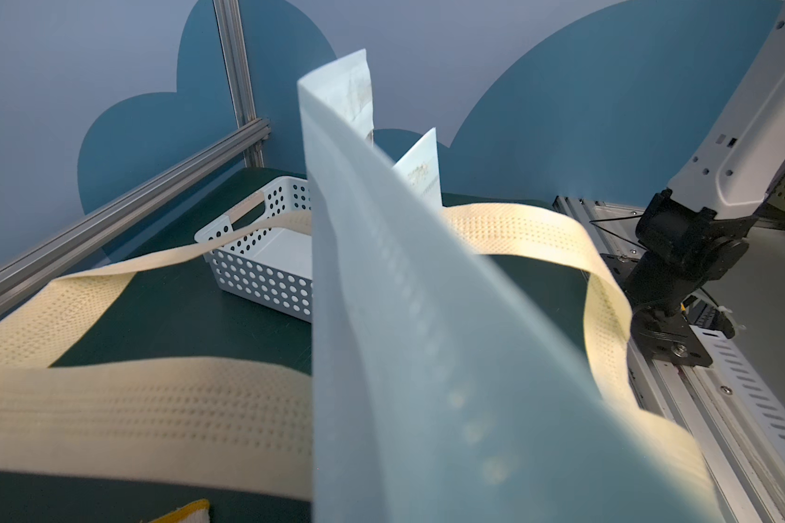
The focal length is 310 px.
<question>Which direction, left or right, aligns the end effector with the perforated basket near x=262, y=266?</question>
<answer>Left.</answer>
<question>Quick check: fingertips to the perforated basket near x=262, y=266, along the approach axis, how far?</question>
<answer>About 26.3 cm.</answer>
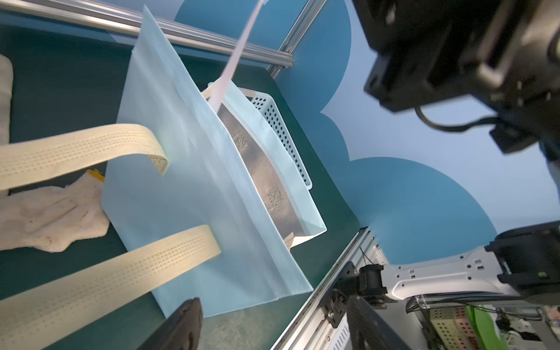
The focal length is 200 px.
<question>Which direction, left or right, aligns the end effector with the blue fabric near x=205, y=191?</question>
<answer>Left.</answer>
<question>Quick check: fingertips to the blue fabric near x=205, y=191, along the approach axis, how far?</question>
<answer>About 6.0 cm.</answer>
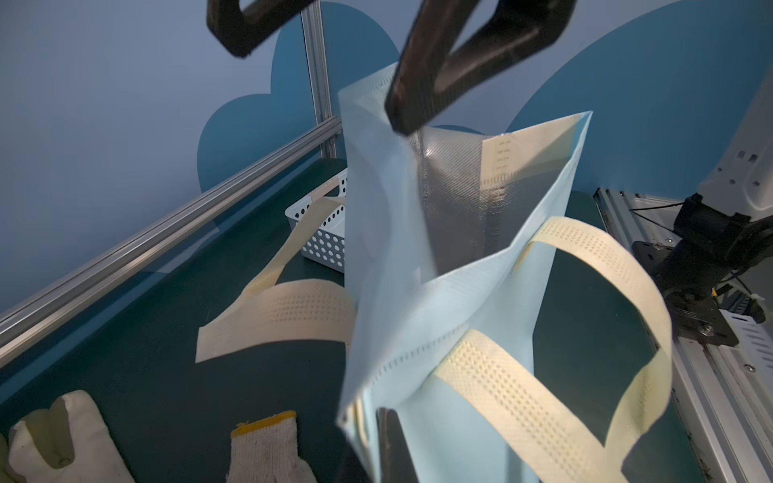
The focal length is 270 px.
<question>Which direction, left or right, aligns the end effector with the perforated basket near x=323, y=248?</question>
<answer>Left.</answer>
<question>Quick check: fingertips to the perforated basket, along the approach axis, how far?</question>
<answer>About 32.3 cm.</answer>
